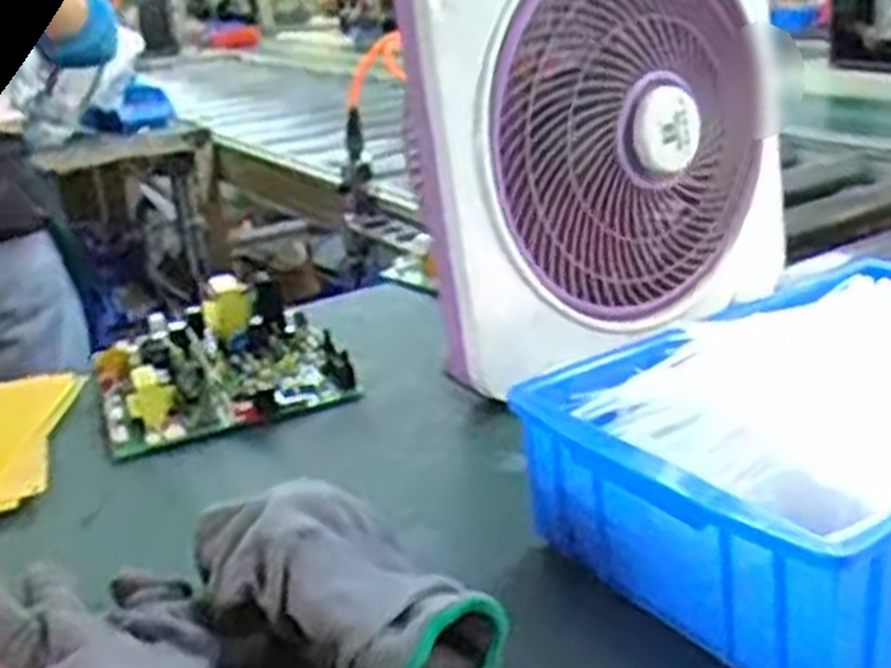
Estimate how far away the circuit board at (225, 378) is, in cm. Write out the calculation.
Endpoints: (102, 426), (352, 361)
Physical span ~ 18.5 cm
Span in the image = sqrt((352 - 102)**2 + (426 - 361)**2) = 258 px
Focal length ~ 1070 px
Distance = focal length * physical span / span in the image = 1070 * 18.5 / 258 = 76.7 cm
